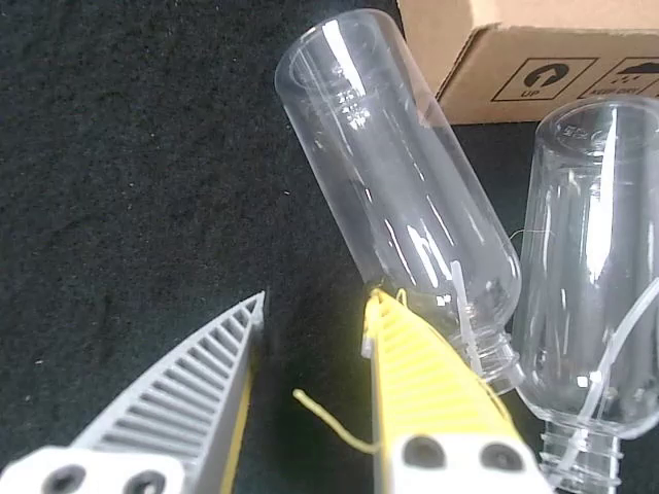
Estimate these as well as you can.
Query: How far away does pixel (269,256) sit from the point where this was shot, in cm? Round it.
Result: Maybe 18 centimetres.
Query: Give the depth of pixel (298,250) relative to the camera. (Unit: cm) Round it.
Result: 17 centimetres, roughly.
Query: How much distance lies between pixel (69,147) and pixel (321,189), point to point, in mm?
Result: Around 97 millimetres, point to point.
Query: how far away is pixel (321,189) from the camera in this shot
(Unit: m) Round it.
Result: I'd estimate 0.18 metres.
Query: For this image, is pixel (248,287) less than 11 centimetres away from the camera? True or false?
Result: False
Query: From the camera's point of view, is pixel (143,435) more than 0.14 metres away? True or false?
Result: False
